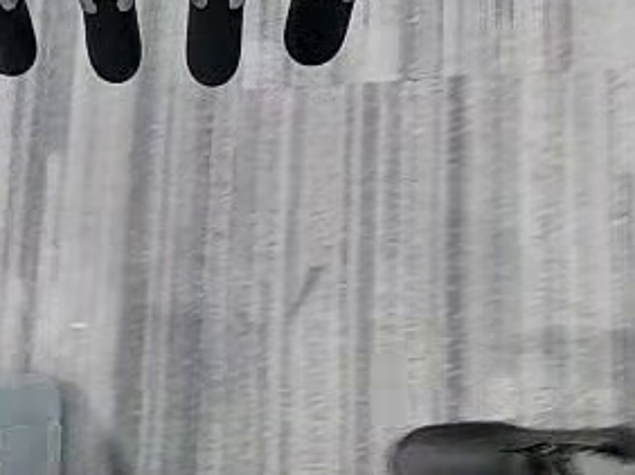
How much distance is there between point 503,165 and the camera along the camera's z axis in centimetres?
61.0

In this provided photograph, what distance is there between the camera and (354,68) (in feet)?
2.064

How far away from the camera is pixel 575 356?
1.920 feet

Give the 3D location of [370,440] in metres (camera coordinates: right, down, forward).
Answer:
(0.039, 0.160, 0.584)

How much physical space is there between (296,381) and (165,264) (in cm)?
15.0

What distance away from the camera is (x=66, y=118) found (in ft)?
2.117

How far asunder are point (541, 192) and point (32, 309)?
0.442 meters

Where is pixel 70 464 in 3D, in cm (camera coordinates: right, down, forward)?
(-21.5, 20.2, 59.8)

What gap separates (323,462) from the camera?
1.913ft

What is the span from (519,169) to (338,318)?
0.595 ft

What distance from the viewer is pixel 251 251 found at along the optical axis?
0.612 meters

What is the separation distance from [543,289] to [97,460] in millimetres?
388

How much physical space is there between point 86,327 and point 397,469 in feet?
0.935

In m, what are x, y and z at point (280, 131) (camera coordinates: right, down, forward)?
(-0.033, -0.092, 0.625)

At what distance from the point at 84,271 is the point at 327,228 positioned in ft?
0.727

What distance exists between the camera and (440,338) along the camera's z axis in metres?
0.592

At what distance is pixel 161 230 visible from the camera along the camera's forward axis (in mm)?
621

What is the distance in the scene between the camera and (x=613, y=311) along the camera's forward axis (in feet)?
1.933
